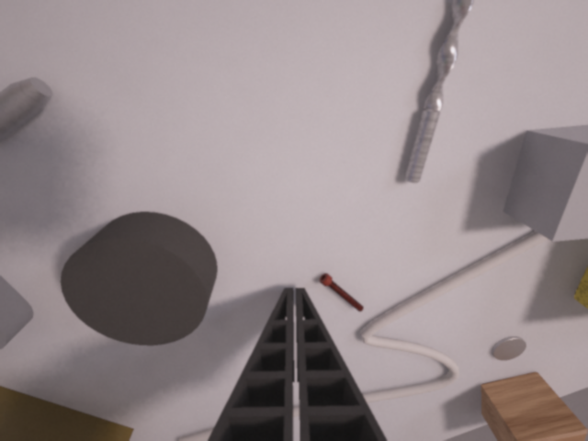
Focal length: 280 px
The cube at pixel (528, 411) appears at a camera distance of 171 mm.
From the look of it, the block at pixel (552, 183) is 106 mm from the camera.
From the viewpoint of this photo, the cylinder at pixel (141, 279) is 112 mm away.
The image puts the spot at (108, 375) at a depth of 171 mm.
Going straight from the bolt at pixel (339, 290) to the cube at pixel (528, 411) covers 145 mm.
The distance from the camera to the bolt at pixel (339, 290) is 143 mm.
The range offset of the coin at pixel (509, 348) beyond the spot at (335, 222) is 43 mm.
